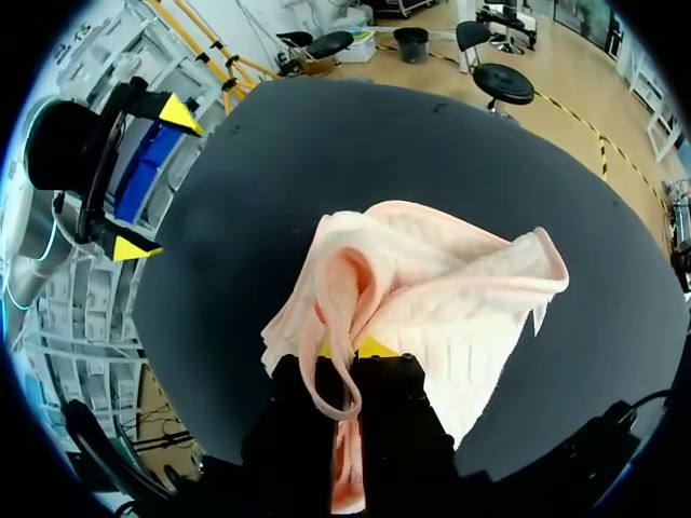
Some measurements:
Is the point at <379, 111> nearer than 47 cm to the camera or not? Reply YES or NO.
YES
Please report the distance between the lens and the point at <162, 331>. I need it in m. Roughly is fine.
0.31 m
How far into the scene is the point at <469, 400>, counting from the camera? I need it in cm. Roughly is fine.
14 cm
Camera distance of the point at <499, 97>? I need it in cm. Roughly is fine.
63 cm
